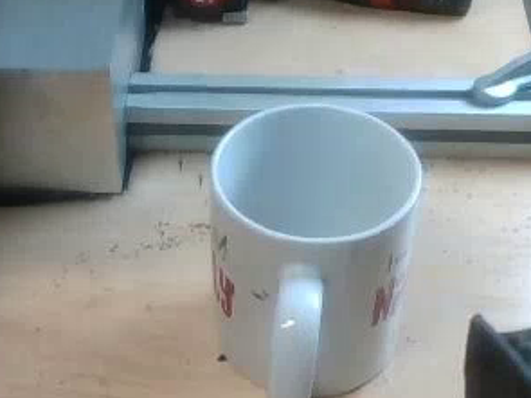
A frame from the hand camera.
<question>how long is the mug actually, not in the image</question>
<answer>11.9 centimeters</answer>
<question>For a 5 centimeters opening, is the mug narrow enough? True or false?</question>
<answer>False</answer>
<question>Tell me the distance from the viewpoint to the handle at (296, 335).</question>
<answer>39.0 centimeters</answer>
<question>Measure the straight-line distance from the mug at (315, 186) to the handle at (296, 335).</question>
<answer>10.2 centimeters</answer>
